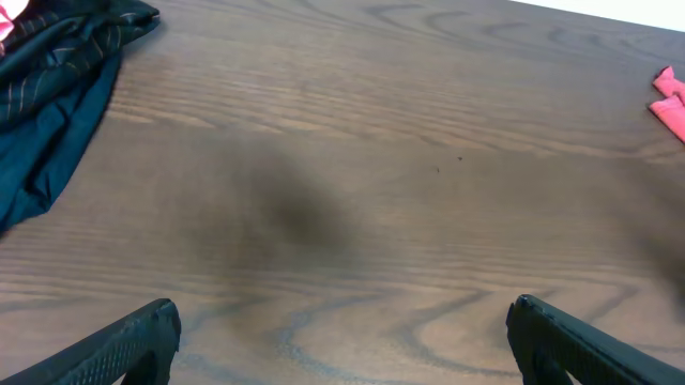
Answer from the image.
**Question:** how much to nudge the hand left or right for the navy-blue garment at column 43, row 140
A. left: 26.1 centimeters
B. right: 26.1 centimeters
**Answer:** A. left: 26.1 centimeters

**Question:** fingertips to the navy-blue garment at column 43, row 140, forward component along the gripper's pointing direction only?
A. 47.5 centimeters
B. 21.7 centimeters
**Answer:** B. 21.7 centimeters

